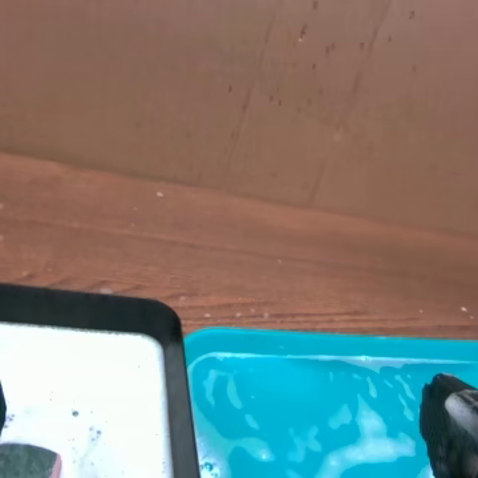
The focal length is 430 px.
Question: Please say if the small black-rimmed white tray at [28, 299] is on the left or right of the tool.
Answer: That's left.

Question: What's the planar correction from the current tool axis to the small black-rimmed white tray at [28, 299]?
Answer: You'd move 13.1 cm to the left and 9.7 cm down.

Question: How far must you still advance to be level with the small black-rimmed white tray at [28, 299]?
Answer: About 18.1 cm, forward only.

